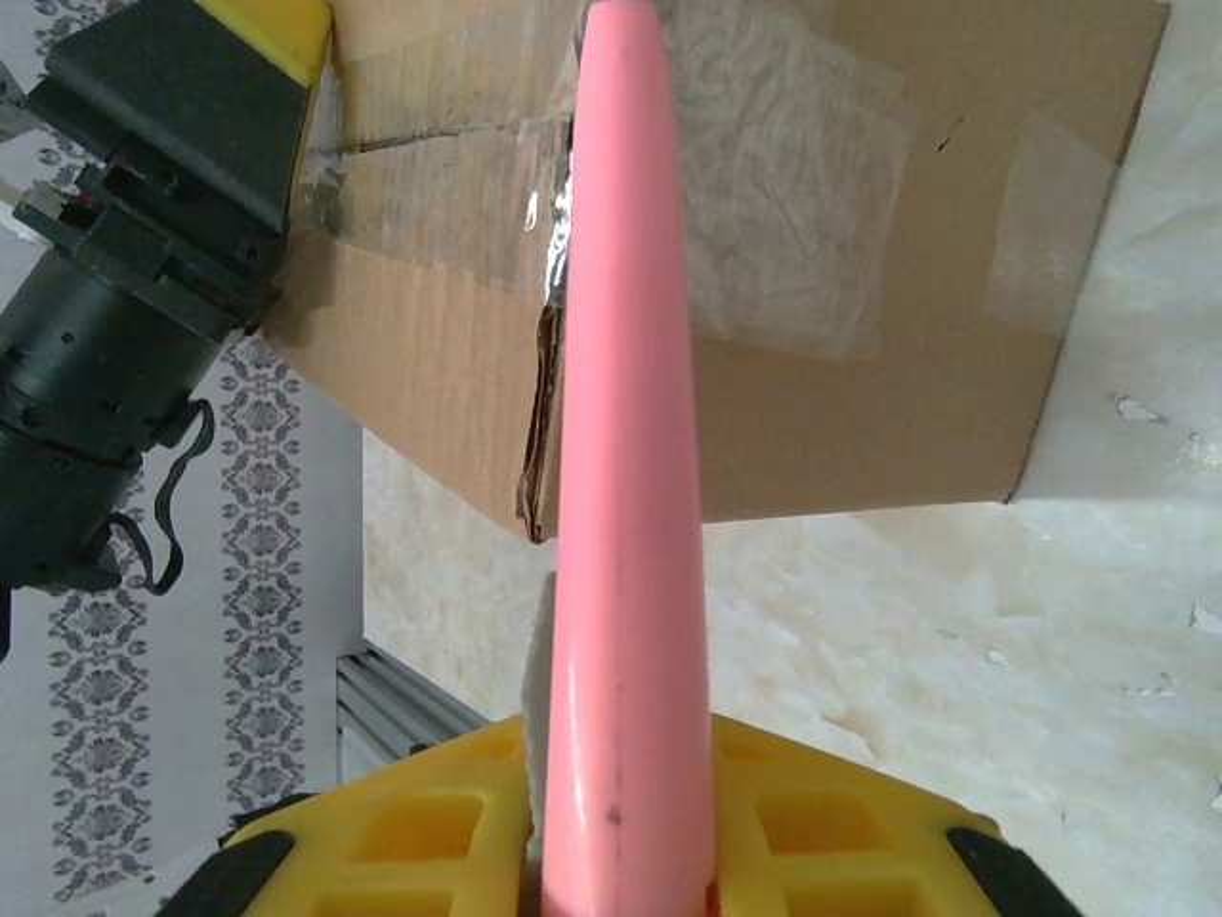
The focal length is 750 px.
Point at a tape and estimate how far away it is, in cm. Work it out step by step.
Location: (1058, 186)
Edges: (1018, 323), (1073, 134)
Apparent span = sqrt((1073 - 1018)**2 + (323 - 134)**2) = 197 px
Actual span ~ 4.7 cm
Distance from the camera = focal length * actual span / apparent span = 750 * 4.7 / 197 = 17.9 cm
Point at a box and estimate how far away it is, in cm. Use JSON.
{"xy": [902, 163], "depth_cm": 15.3}
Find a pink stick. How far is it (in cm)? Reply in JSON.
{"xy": [631, 755], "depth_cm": 5.5}
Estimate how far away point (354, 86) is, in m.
0.18
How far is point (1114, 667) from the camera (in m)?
0.20
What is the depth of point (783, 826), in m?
0.07
